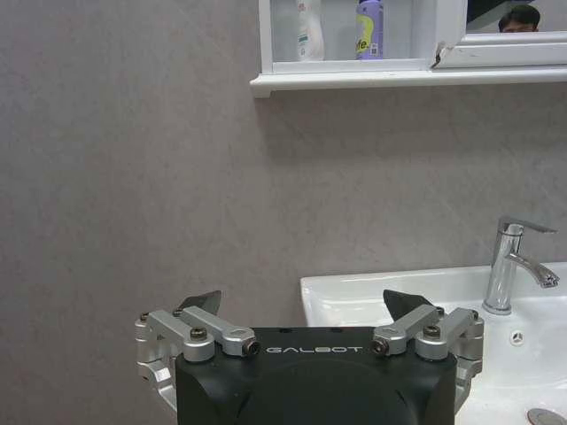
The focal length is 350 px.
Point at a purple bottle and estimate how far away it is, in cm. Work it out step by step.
Pixel: (375, 27)
Edges: (357, 30), (383, 30)
Size in pixels = 383 - 357 = 26 px
Real size ≈ 4.1 cm
Distance from the camera = focal length * real size / size in pixels = 350 * 4.1 / 26 = 55.2 cm
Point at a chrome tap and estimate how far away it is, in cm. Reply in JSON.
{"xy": [507, 258], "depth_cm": 65.3}
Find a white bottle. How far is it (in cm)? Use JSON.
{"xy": [310, 39], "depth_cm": 56.2}
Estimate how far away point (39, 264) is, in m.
0.69
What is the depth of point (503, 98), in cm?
67.6
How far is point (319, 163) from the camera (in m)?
0.69
